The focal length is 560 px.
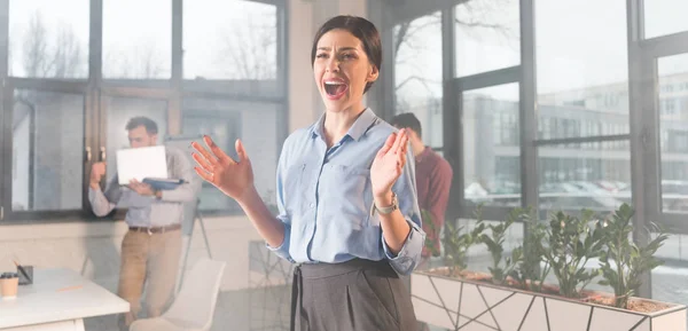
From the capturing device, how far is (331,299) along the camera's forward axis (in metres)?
1.24

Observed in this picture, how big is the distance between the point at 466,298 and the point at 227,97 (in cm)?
151

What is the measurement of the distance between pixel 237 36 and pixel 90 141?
0.89 m

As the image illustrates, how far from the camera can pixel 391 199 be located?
42.8 inches

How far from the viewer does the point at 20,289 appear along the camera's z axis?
2025mm

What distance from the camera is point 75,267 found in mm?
2385

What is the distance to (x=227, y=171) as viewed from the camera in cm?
121

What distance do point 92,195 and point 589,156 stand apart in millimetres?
2130

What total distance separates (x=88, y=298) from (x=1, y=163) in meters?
0.78

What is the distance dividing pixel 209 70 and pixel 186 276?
39.8 inches

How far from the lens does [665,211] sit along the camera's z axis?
2090mm

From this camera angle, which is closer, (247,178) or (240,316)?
(247,178)

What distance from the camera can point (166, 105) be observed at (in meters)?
2.62

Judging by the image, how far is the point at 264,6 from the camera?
287 centimetres

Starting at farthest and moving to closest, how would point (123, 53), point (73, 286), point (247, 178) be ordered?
point (123, 53), point (73, 286), point (247, 178)

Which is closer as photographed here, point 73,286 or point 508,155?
point 73,286

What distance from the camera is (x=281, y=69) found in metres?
2.92

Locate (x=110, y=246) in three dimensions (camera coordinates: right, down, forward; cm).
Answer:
(-104, 36, 248)

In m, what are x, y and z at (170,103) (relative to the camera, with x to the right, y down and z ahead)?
(-0.82, -0.29, 2.63)

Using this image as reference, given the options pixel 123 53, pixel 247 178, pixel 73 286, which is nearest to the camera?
pixel 247 178

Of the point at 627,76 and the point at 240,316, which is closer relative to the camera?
the point at 627,76

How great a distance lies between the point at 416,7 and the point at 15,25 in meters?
1.87

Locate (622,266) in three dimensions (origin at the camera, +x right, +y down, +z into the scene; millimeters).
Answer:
(1067, 387, 2131)
